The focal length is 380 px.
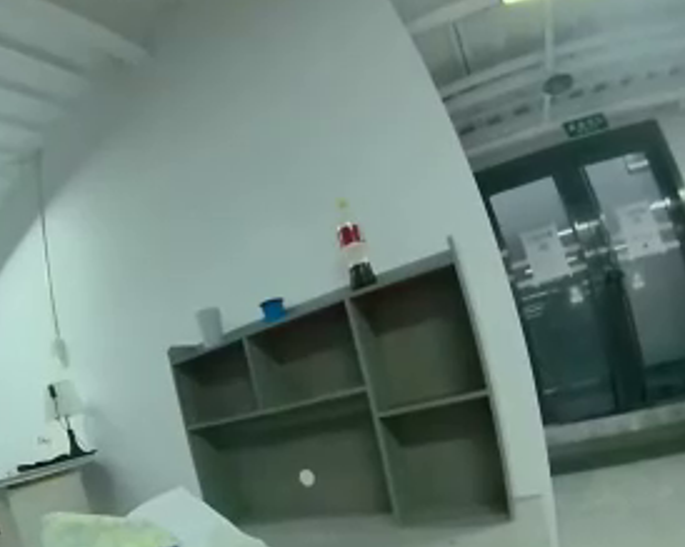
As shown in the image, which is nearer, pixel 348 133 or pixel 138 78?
pixel 348 133

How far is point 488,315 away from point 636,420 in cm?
290.5

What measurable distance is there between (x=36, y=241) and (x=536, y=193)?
12.728ft

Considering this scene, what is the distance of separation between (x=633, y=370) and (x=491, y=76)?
8.286 feet

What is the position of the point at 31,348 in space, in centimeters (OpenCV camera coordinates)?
(-182.0, 32.3, 177.4)

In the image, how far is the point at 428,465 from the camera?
842 millimetres

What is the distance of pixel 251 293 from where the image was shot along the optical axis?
1.141 m

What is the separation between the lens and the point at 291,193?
1.142 metres

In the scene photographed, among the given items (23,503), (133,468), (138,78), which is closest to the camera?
(23,503)

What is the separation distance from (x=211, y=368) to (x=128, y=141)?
111.5cm

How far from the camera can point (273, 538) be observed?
2.637 ft

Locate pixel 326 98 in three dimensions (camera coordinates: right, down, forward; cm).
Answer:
(-4.0, -52.1, 114.9)

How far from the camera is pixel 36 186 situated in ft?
6.417

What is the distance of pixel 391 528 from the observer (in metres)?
0.744

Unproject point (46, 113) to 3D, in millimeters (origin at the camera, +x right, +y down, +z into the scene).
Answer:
(-1620, -1041, 1850)

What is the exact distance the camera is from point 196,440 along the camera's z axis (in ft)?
3.384

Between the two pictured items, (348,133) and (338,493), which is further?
(348,133)

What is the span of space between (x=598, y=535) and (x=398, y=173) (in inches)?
79.69

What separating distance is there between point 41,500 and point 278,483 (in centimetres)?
92.9

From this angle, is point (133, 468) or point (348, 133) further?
point (133, 468)

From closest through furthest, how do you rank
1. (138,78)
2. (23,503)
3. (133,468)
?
(23,503) → (133,468) → (138,78)

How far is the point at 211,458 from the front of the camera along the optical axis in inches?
41.20

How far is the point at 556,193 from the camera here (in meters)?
3.393
